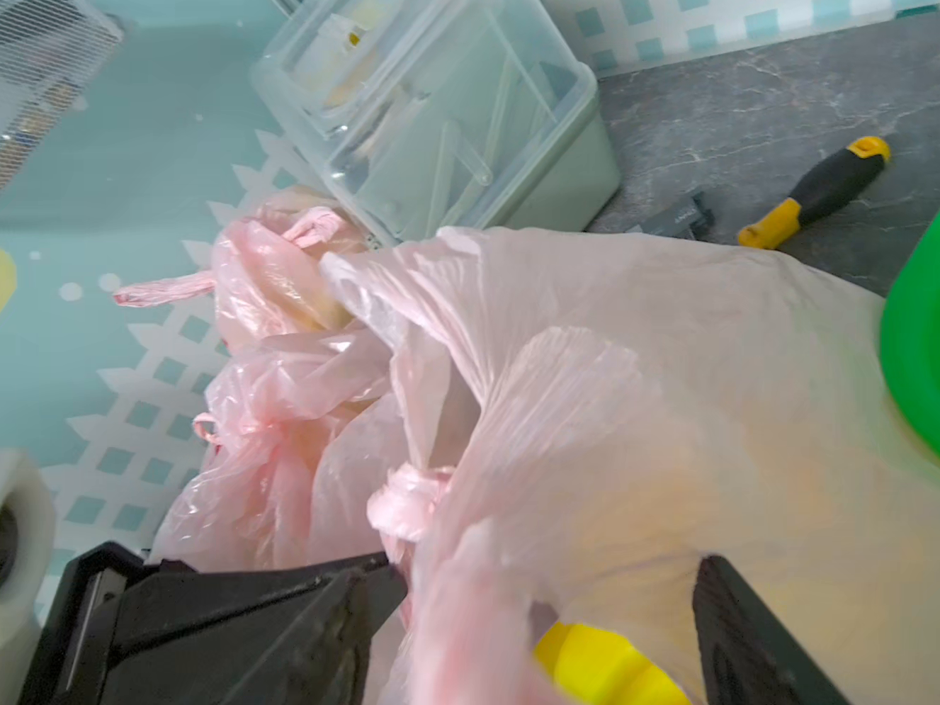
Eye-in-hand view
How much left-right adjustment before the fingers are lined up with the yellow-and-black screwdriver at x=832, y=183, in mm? 214 mm right.
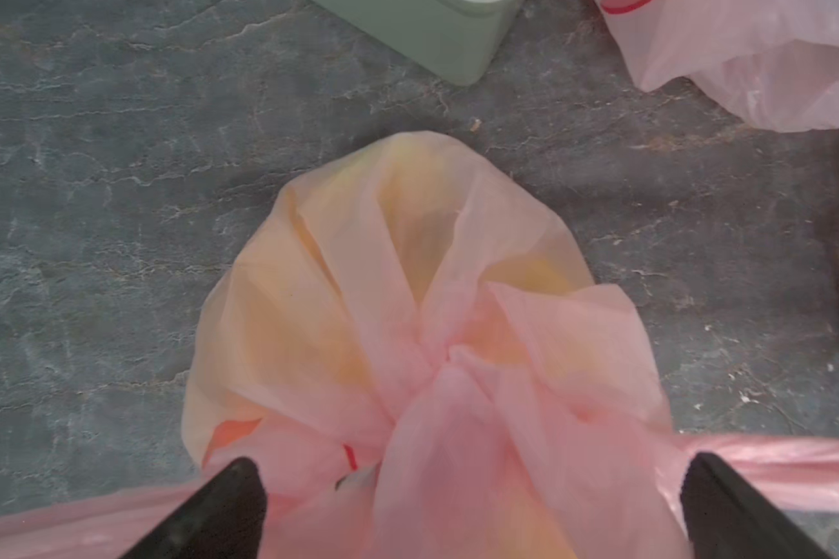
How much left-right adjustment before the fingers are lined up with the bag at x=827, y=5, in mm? 155 mm right.
